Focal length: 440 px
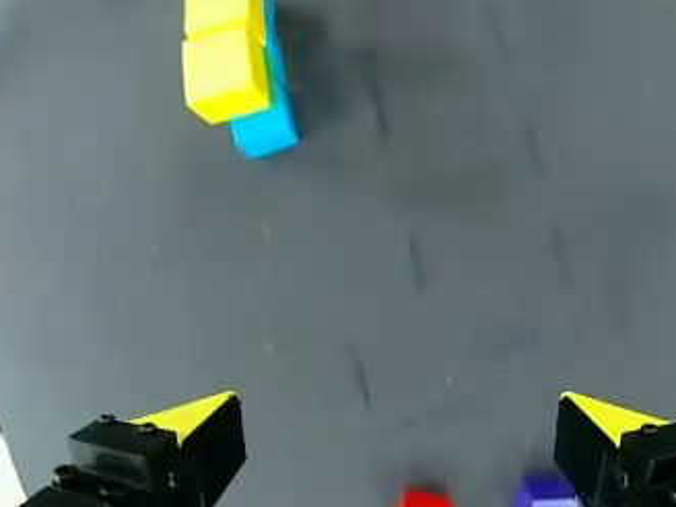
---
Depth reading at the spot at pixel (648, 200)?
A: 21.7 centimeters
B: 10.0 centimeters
A
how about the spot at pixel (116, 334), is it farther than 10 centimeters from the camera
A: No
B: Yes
B
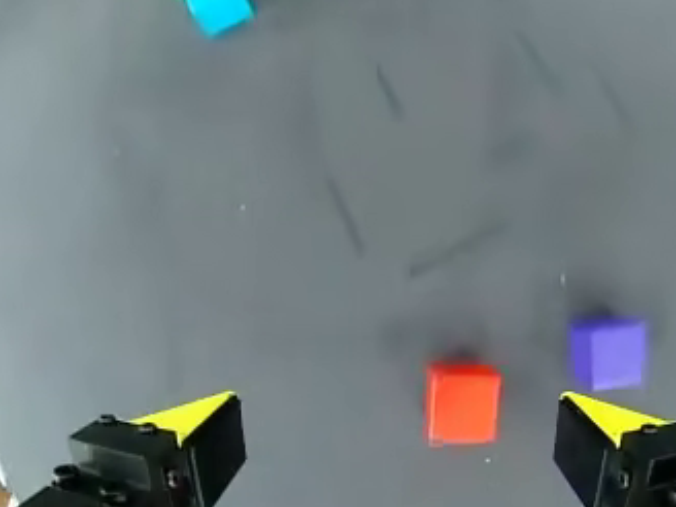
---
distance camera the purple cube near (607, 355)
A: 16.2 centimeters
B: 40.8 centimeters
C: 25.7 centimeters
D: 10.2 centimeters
A
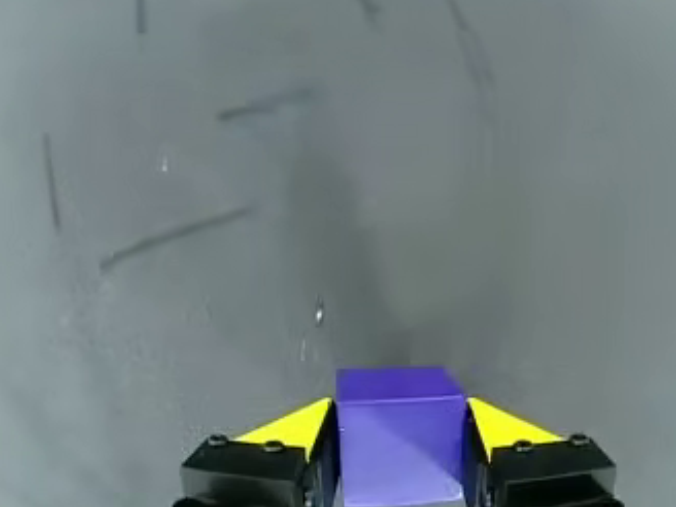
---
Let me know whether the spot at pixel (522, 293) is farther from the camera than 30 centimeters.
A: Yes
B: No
B
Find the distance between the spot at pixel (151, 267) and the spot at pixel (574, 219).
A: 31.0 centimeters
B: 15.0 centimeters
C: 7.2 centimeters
B
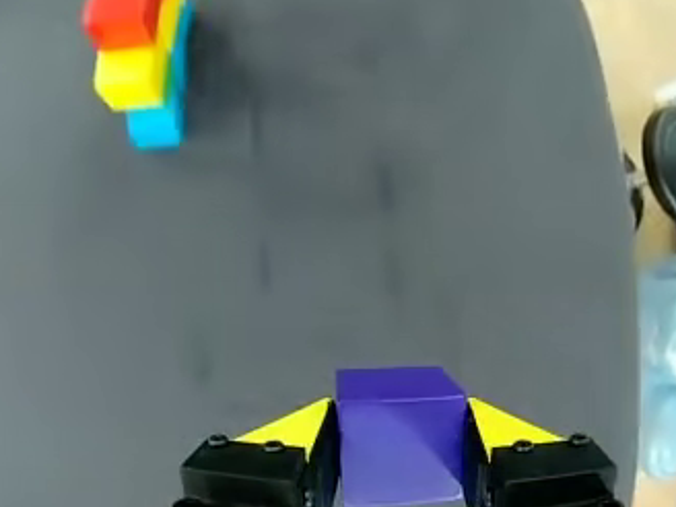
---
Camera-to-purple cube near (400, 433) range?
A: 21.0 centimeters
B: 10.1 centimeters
B
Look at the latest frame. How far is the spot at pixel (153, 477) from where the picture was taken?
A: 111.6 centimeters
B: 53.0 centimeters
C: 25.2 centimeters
C
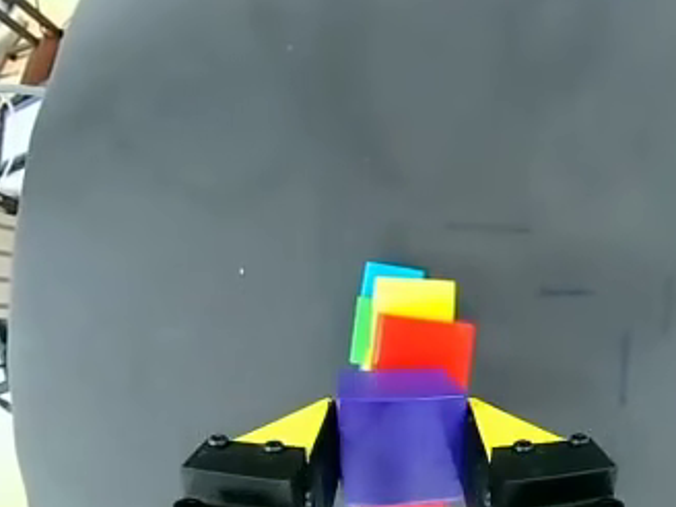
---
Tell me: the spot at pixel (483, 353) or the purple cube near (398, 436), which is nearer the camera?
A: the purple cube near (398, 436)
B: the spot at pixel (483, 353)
A
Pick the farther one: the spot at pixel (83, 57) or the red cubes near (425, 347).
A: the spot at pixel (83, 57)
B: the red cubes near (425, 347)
A
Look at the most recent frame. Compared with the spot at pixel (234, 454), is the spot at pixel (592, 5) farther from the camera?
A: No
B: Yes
B
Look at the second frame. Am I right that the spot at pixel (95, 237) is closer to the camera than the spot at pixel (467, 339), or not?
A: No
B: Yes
A
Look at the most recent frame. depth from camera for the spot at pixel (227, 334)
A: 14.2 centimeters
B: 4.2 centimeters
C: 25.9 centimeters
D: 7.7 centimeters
C
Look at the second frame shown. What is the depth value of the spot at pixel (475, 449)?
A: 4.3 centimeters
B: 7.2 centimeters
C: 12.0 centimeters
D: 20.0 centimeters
D
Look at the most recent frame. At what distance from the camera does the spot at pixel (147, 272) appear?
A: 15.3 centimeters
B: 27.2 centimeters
B
